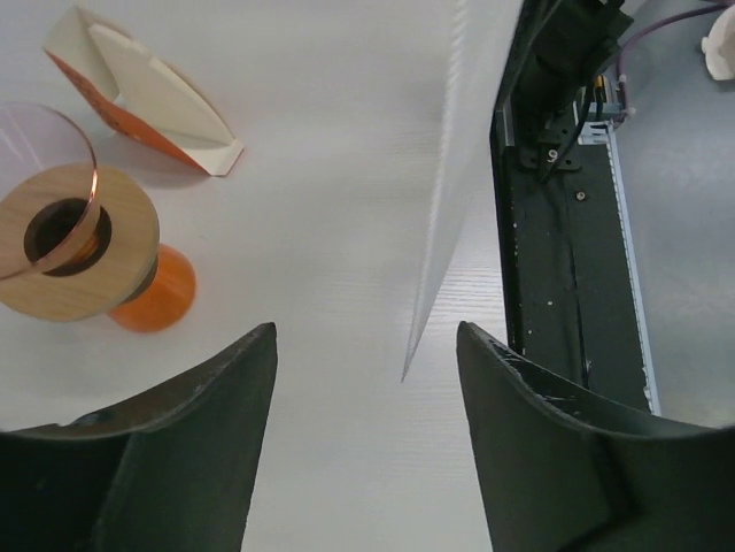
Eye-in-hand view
the point at column 87, row 258–the point at column 561, row 368 distance (centimeters): 41.6
depth at the point at column 701, row 328 (centimeters): 45.3
the point at column 332, row 234 to the point at column 365, row 89 straight line (centimeters): 19.1
farther object (the point at column 561, row 368 | the point at column 612, row 412): point at column 561, row 368
